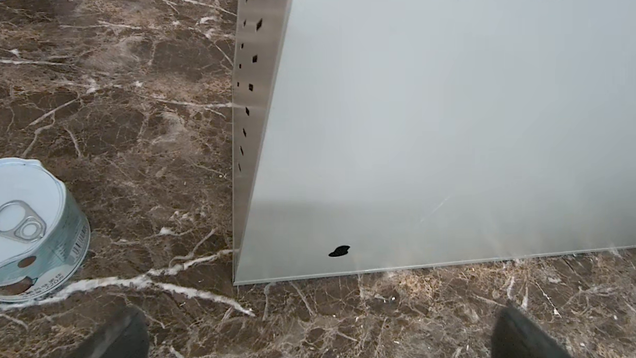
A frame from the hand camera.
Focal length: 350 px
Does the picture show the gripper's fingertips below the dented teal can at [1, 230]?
Yes.

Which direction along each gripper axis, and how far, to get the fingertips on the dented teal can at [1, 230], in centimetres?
Shift 19.6 cm left, 6.3 cm down and 11.0 cm forward.

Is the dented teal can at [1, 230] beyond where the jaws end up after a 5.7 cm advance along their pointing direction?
yes

